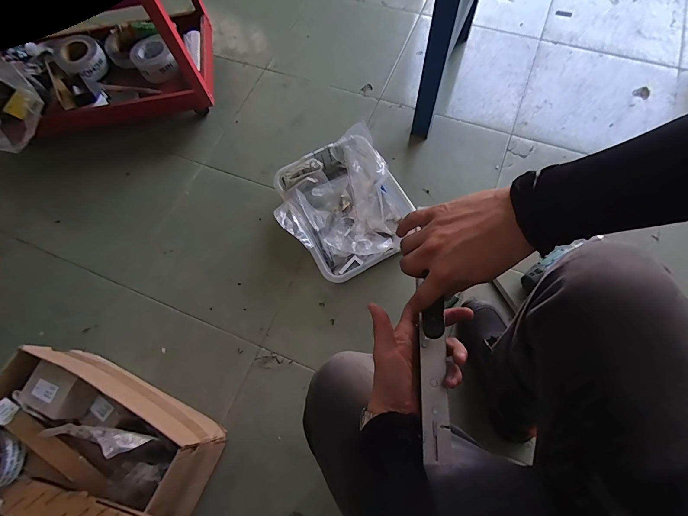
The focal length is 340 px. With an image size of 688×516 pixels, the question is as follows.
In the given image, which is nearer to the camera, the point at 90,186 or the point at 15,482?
the point at 15,482

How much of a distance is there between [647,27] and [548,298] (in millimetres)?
1366

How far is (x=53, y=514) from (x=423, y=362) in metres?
0.678

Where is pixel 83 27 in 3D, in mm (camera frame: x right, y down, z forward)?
(-848, -749, 1119)

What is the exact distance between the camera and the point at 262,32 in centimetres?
122.4

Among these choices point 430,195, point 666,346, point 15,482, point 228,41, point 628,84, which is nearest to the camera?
point 666,346

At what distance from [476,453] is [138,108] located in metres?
1.208

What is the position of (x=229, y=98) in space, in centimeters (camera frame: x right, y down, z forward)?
(-37.2, -51.6, 111.3)

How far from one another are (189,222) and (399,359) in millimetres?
798

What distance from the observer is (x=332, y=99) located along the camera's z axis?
1.094 metres

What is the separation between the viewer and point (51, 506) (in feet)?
1.921

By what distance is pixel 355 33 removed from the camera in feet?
3.918

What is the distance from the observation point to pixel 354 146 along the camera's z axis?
0.896m

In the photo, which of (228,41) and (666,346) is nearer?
(666,346)

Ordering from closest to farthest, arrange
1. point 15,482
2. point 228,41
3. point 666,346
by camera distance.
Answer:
point 666,346, point 15,482, point 228,41

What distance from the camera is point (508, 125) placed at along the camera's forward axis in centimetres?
102.3

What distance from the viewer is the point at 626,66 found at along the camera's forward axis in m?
1.089

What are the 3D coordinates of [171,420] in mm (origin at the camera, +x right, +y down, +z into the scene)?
(-322, 302, 641)

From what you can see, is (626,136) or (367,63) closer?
(626,136)

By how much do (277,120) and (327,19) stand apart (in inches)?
18.40

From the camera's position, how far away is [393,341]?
391 millimetres

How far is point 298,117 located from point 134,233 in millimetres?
600

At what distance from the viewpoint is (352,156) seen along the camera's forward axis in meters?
0.897
